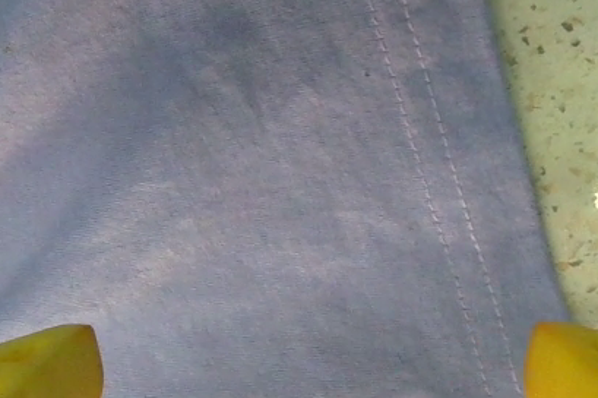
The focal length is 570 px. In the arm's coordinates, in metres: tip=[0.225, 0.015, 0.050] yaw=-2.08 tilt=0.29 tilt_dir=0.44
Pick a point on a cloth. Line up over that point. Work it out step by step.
Cloth: at (170, 87)
Going straight down, the gripper lands at: (353, 238)
Error right in the image ~ -0.043 m
Error up in the image ~ 0.034 m
Image right, in the arm's axes = (cos(yaw), sin(yaw)) = (cos(-2.08), sin(-2.08)) = (-0.487, -0.873)
Image up, in the arm's axes = (-sin(yaw), cos(yaw)) = (0.873, -0.487)
Move = error right * image right + error up * image up = -0.043 * (-0.487, -0.873) + 0.034 * (0.873, -0.487) = (0.051, 0.021) m
Target = tip + move = (0.225, 0.015) + (0.051, 0.021) = (0.276, 0.036) m
Length of the move = sqrt(0.051**2 + 0.021**2) = 0.055 m
Lined up before the move (within 0.02 m)? 0.055 >= 0.02, so no
